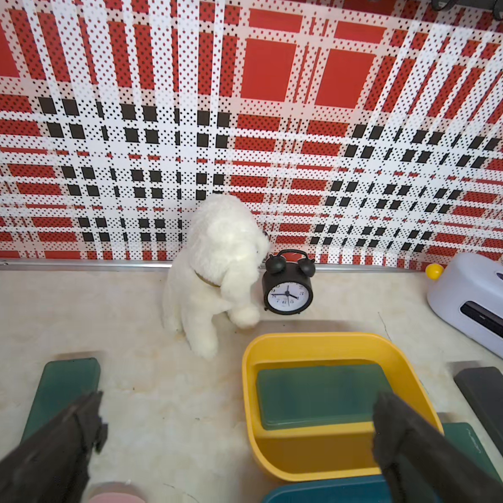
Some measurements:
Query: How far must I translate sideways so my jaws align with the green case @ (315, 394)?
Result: 11.4 cm right.
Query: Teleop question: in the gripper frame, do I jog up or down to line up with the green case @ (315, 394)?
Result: Down.
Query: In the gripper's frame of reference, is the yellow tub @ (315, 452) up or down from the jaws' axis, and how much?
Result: 29.9 cm down.
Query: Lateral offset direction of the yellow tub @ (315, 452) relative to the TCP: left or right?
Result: Right.
